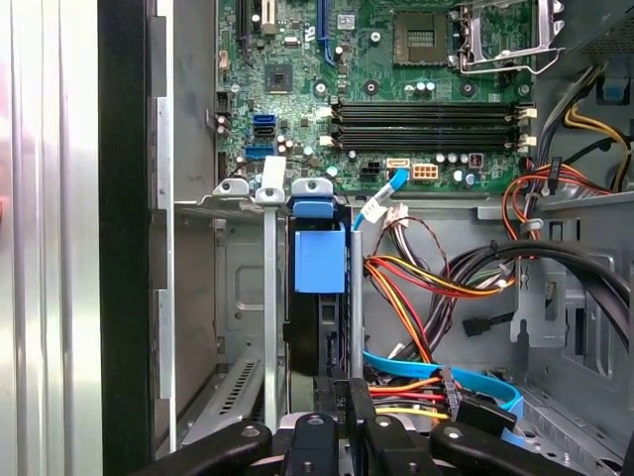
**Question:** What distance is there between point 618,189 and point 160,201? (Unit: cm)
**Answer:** around 31.4 cm

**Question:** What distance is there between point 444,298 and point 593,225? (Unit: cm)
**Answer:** around 9.9 cm

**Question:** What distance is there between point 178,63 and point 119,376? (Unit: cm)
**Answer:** around 18.2 cm

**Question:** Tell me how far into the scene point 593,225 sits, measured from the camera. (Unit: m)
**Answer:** around 0.235 m

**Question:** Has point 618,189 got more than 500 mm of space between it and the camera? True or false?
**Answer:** false

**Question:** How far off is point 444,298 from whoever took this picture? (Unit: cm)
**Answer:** around 26.1 cm

